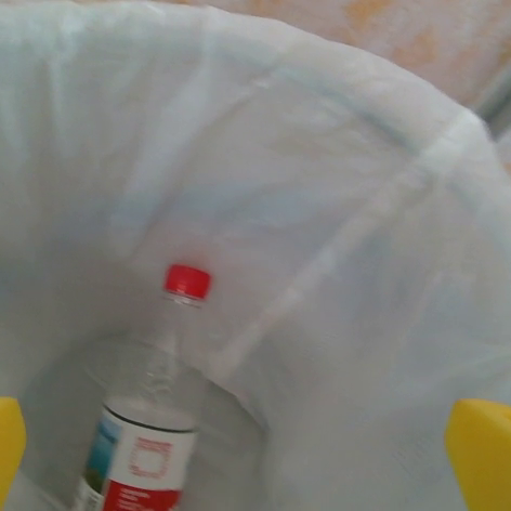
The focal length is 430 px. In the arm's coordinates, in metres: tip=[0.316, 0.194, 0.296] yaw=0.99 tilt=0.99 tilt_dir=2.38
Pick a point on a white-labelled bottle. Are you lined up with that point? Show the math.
White-labelled bottle: pixel (136, 468)
Spot straight below the gripper: (156, 471)
Error right in the picture ≈ -0.012 m
Error up in the picture ≈ 0.002 m
Picture right, in the arm's axes = (cos(yaw), sin(yaw)) = (cos(0.99), sin(0.99)) = (0.549, 0.836)
Picture up, in the arm's axes = (-sin(yaw), cos(yaw)) = (-0.836, 0.549)
Move = error right × picture right + error up × picture up = -0.012 × (0.549, 0.836) + 0.002 × (-0.836, 0.549) = (-0.008, -0.009) m
Goal = tip + move = (0.316, 0.194) + (-0.008, -0.009) = (0.308, 0.185) m
Length of the move = √((-0.008)² + (-0.009)²) = 0.012 m
Lined up (within 0.02 m)? 0.012 < 0.02, so yes
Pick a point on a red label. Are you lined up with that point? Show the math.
Red label: pixel (127, 502)
Spot straight below the gripper: (156, 471)
Error right in the picture ≈ -0.016 m
Error up in the picture ≈ -0.016 m
Picture right, in the arm's axes = (cos(yaw), sin(yaw)) = (cos(0.99), sin(0.99)) = (0.549, 0.836)
Picture up, in the arm's axes = (-sin(yaw), cos(yaw)) = (-0.836, 0.549)
Move = error right × picture right + error up × picture up = -0.016 × (0.549, 0.836) + (-0.016) × (-0.836, 0.549) = (0.005, -0.022) m
Goal = tip + move = (0.316, 0.194) + (0.005, -0.022) = (0.321, 0.172) m
Length of the move = √(0.005² + (-0.022)²) = 0.023 m
Lined up (within 0.02 m)? 0.023 ≥ 0.02, so no
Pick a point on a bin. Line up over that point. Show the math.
Bin: pixel (78, 148)
Spot straight below the gripper: (156, 471)
Error right in the picture ≈ -0.057 m
Error up in the picture ≈ 0.124 m
Picture right, in the arm's axes = (cos(yaw), sin(yaw)) = (cos(0.99), sin(0.99)) = (0.549, 0.836)
Picture up, in the arm's axes = (-sin(yaw), cos(yaw)) = (-0.836, 0.549)
Move = error right × picture right + error up × picture up = -0.057 × (0.549, 0.836) + 0.124 × (-0.836, 0.549) = (-0.135, 0.020) m
Goal = tip + move = (0.316, 0.194) + (-0.135, 0.020) = (0.181, 0.214) m
Length of the move = √((-0.135)² + 0.020²) = 0.136 m
Lined up already (within 0.02 m)? 0.136 ≥ 0.02, so no
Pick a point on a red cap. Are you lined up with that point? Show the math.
Red cap: pixel (184, 280)
Spot straight below the gripper: (156, 471)
Error right in the picture ≈ 0.007 m
Error up in the picture ≈ 0.113 m
Picture right, in the arm's axes = (cos(yaw), sin(yaw)) = (cos(0.99), sin(0.99)) = (0.549, 0.836)
Picture up, in the arm's axes = (-sin(yaw), cos(yaw)) = (-0.836, 0.549)
Move = error right × picture right + error up × picture up = 0.007 × (0.549, 0.836) + 0.113 × (-0.836, 0.549) = (-0.091, 0.068) m
Goal = tip + move = (0.316, 0.194) + (-0.091, 0.068) = (0.225, 0.262) m
Length of the move = √((-0.091)² + 0.068²) = 0.114 m
Lined up (within 0.02 m)? 0.114 ≥ 0.02, so no
